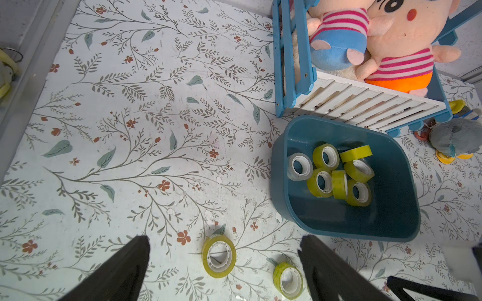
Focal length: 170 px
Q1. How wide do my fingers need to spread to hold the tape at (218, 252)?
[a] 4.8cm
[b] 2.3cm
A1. [a]

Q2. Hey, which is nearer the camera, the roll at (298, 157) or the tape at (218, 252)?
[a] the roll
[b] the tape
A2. [b]

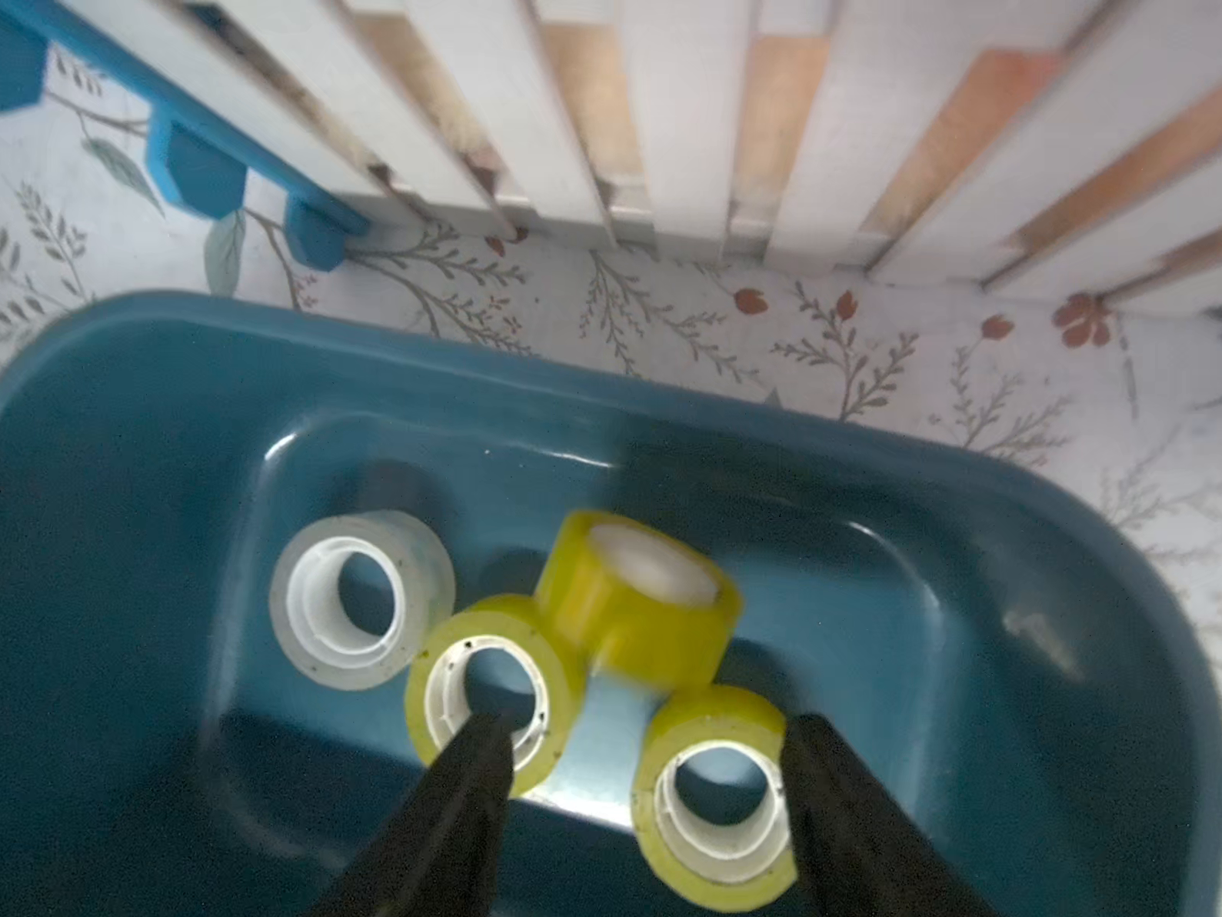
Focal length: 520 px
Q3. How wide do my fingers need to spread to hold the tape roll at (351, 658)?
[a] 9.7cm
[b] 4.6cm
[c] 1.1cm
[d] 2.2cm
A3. [b]

